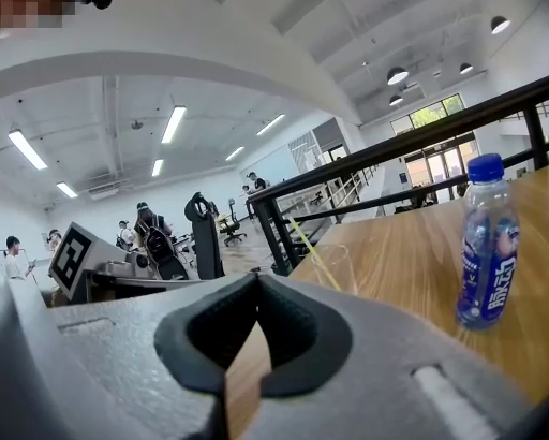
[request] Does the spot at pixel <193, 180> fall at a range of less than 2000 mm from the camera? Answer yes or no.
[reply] No
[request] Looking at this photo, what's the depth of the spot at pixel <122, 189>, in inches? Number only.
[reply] 176.7
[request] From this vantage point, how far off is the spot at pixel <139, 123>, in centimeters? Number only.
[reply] 214.6
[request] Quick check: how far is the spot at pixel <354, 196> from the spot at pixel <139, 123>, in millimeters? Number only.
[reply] 4499
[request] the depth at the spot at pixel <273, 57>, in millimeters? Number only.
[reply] 1705
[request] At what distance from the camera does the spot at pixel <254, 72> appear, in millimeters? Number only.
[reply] 1336
